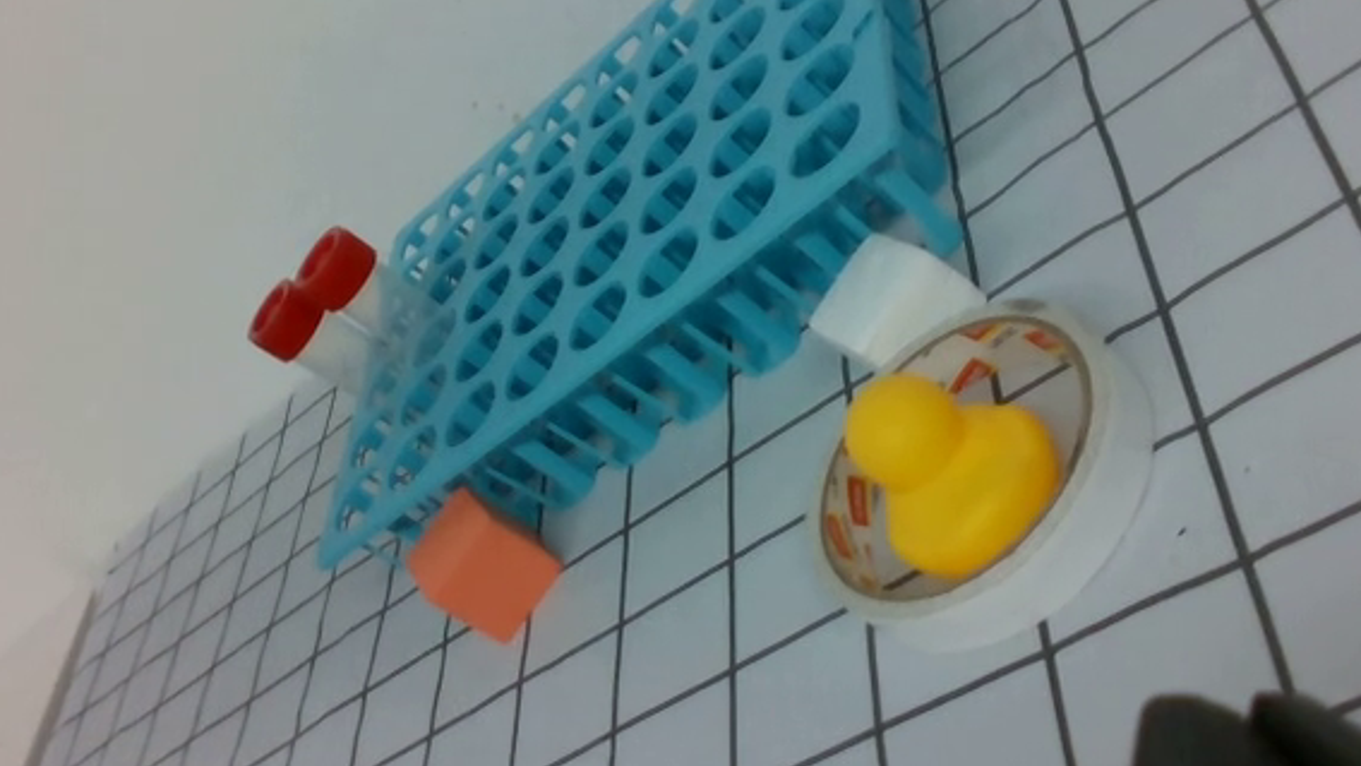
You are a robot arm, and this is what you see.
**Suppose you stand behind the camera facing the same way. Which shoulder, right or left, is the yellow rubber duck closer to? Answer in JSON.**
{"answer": "right"}

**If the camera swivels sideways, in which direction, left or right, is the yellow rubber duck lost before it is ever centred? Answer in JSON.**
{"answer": "left"}

